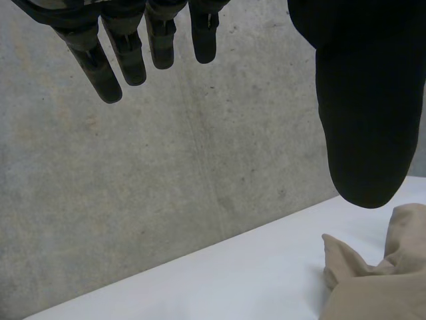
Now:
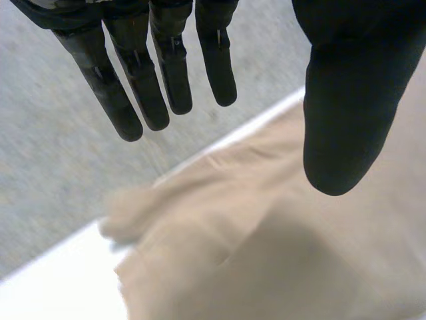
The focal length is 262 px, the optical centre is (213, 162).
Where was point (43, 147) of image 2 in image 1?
[136, 195]
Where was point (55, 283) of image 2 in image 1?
out of view
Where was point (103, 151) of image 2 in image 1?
[180, 208]
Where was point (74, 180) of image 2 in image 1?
[152, 227]
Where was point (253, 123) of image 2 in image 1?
[318, 210]
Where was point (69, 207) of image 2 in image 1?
[141, 249]
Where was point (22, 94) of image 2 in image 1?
[134, 150]
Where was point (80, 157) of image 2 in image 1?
[162, 209]
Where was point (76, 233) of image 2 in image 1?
[141, 273]
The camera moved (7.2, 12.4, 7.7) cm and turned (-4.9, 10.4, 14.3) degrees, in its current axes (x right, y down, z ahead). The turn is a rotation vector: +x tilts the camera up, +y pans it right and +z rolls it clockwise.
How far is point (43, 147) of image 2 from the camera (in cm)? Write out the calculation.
Same point in image 1: (136, 195)
Lens distortion: small
Without the rotation = (136, 195) rotated by (4.9, -10.4, -14.3) degrees = (91, 199)
Shift in y = 199 - 147 = 52 px
Pixels from centre = 199 - 162 = 37 px
Depth = (focal length * move down - pixels from centre * move ahead) / shift = (262 * 12.4 - 37 * 7.7) / 52 = (3248.8 - 284.9) / 52 = 2963.9 / 52 = 57.0 cm
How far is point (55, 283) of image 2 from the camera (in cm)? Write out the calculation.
Same point in image 1: out of view, so can't triangulate
Estimated depth ~ 38.5 cm
